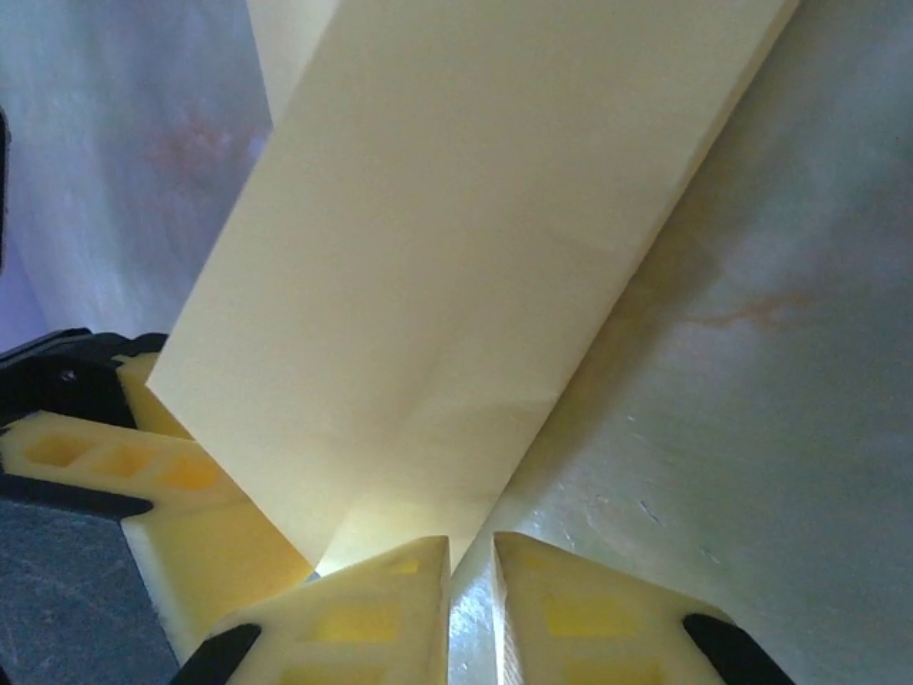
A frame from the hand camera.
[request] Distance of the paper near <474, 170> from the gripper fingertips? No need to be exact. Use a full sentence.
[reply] From the fingertips, the distance to the paper near <474, 170> comes to 6 cm.
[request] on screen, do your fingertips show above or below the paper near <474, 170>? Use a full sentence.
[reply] The fingertips appear below the paper near <474, 170> in the picture.
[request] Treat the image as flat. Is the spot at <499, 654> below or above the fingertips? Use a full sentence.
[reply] The spot at <499, 654> appears below the fingertips in the image.
